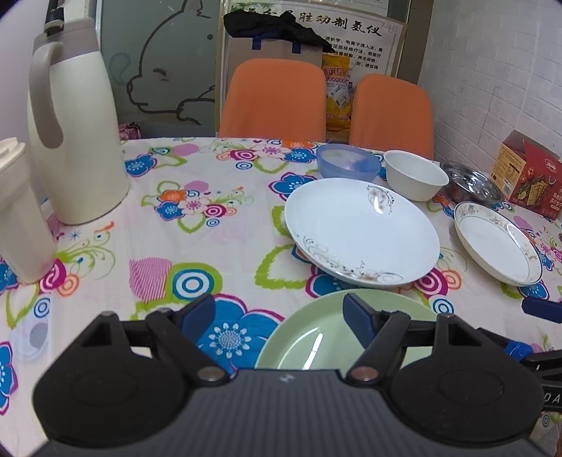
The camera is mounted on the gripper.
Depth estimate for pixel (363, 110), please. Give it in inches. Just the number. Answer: 33.9
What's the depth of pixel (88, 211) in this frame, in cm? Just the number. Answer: 25.9
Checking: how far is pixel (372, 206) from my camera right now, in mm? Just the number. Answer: 335
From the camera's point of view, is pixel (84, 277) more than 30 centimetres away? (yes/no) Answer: No.
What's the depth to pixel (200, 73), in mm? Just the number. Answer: 1168
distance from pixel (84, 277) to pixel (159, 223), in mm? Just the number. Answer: 111
